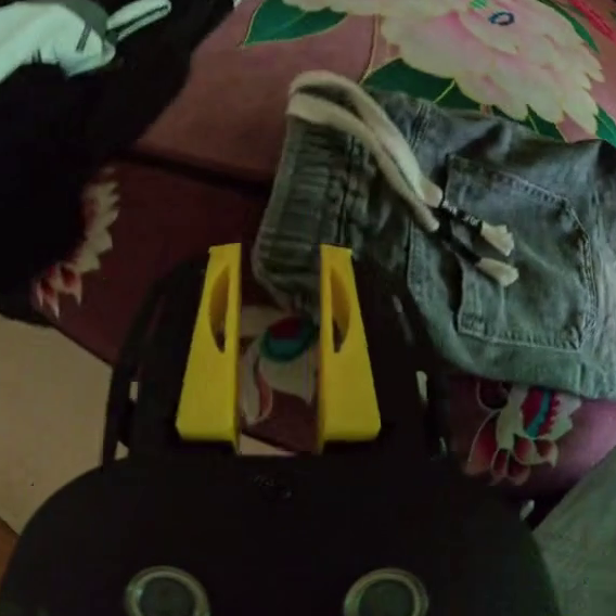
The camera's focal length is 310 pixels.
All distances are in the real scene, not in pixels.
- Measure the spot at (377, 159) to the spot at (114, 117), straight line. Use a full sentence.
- The 3D distance between the spot at (377, 159) and the spot at (114, 117) comes to 40.2 cm.
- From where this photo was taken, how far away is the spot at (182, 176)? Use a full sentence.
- The z-distance from the camera to the spot at (182, 176) is 36.3 cm.
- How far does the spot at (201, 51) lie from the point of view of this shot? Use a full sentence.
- The spot at (201, 51) lies at roughly 39.8 cm from the camera.
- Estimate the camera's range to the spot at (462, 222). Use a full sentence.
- Judging by eye, the spot at (462, 222) is 33.0 cm from the camera.
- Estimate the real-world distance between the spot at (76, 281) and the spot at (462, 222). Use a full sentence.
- The real-world distance between the spot at (76, 281) and the spot at (462, 222) is approximately 50.2 cm.
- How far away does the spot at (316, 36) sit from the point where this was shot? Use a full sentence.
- Relative to the camera, the spot at (316, 36) sits at a depth of 41.5 cm.
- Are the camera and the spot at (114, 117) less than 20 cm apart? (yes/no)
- no
